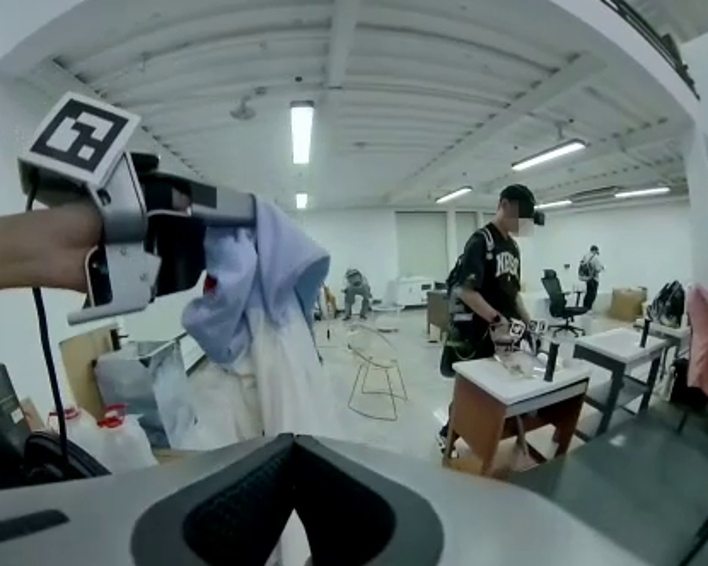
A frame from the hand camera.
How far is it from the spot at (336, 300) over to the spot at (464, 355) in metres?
4.15 m.
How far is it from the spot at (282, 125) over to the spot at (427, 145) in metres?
2.13 m.
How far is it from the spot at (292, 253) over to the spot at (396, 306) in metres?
5.75 m.
